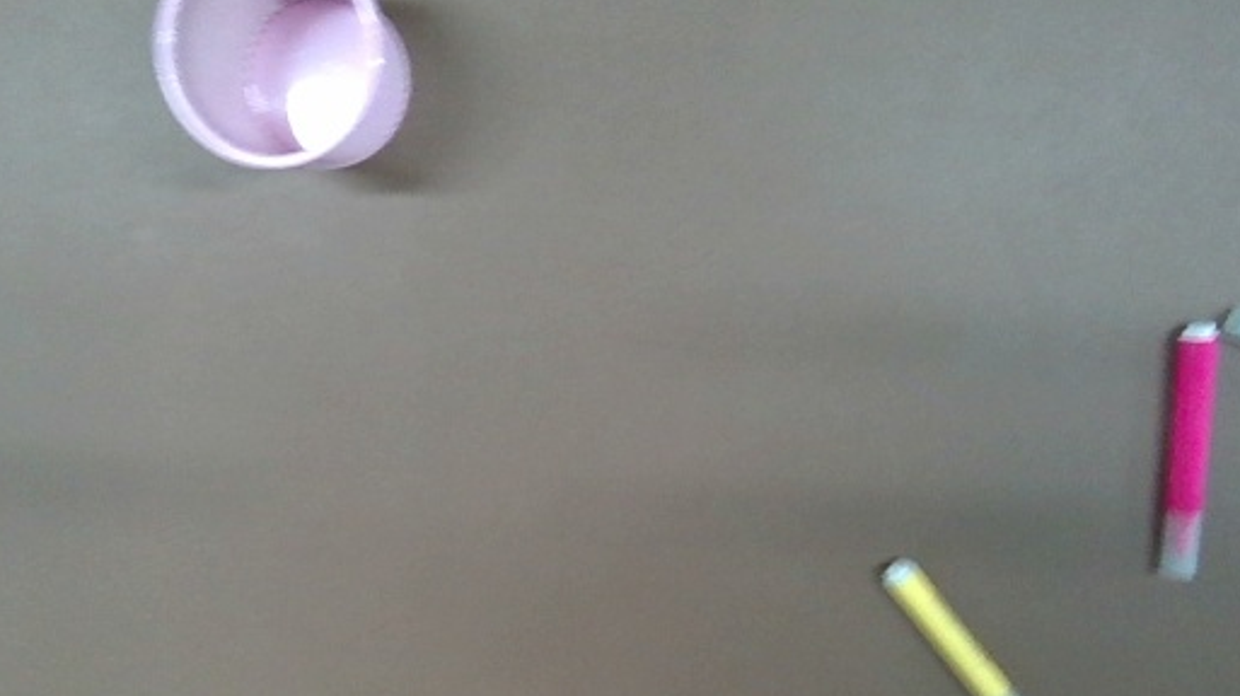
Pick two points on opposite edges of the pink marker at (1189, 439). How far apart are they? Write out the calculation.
Real size ≈ 13.7 cm
Opposite edges: (1179, 579), (1199, 321)
Apparent size = √((1199 - 1179)² + (579 - 321)²) = 259 px
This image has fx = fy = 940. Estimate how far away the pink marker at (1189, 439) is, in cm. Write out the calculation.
Distance from the camera = focal length · real size / apparent size = 940 · 13.7 / 259 = 49.7 cm
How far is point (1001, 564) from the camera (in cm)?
50.4
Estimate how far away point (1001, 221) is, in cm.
45.7
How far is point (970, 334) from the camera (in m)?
0.473
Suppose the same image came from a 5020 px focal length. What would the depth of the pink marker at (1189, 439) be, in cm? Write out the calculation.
Distance from the camera = focal length · real size / apparent size = 5020 · 13.7 / 259 = 265.5 cm
